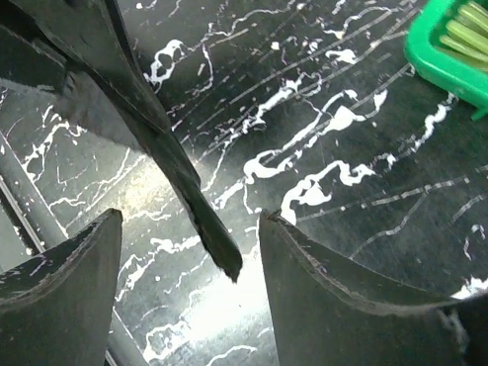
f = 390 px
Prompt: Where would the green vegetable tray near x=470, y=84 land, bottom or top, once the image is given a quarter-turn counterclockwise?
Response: Top

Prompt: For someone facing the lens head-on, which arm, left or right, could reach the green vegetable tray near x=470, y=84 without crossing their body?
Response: Left

